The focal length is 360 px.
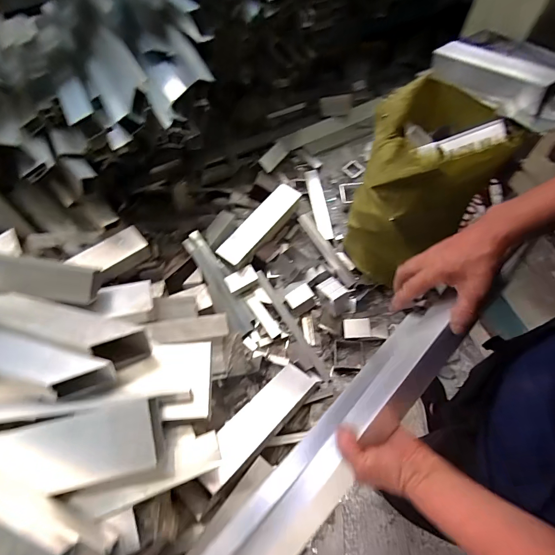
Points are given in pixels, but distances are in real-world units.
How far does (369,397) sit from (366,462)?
0.079m

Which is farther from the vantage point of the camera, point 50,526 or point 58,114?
point 58,114

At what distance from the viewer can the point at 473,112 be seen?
1.094m

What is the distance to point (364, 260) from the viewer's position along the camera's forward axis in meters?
1.385

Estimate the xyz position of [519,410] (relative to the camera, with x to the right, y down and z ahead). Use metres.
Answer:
(0.267, 0.147, 0.406)

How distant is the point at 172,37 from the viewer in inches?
48.22

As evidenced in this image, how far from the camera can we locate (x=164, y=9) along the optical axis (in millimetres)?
1313

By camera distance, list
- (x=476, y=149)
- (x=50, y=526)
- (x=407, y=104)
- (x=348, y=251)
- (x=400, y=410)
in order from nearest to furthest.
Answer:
(x=400, y=410) → (x=50, y=526) → (x=476, y=149) → (x=407, y=104) → (x=348, y=251)

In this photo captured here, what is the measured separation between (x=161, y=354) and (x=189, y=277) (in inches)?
20.25

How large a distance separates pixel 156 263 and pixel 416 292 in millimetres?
1241

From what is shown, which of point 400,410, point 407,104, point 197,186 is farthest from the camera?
point 197,186

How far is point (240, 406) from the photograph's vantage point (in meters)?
1.216

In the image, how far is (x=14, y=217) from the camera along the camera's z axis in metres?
1.319

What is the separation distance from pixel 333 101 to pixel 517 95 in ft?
3.939

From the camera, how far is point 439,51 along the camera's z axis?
3.325 ft

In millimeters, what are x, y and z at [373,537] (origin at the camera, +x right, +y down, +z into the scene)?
(288, 780, 1105)

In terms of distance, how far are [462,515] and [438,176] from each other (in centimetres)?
81.8

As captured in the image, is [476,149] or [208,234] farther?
[208,234]

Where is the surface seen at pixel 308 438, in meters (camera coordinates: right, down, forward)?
(0.044, 0.230, 0.524)

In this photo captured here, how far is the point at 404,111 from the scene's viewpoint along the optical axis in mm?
1116

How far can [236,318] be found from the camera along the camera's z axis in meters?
1.387

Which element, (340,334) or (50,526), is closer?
(50,526)

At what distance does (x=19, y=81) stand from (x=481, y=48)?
1.493 m
